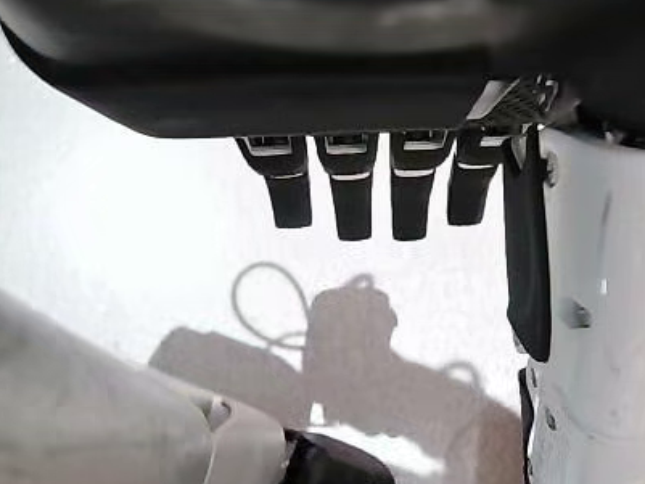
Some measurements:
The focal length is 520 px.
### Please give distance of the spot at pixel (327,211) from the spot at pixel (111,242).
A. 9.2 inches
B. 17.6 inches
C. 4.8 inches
A.

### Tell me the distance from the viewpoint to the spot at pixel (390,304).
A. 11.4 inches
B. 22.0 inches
B.

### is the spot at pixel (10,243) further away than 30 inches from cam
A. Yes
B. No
B.

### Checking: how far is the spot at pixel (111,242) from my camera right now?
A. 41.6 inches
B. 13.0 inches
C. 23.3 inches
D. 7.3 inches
C.

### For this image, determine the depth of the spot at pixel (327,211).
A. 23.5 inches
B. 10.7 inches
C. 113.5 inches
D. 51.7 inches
A.

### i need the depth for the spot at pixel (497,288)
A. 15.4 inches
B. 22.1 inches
B.

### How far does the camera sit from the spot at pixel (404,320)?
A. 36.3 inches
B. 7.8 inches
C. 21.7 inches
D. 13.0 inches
C.

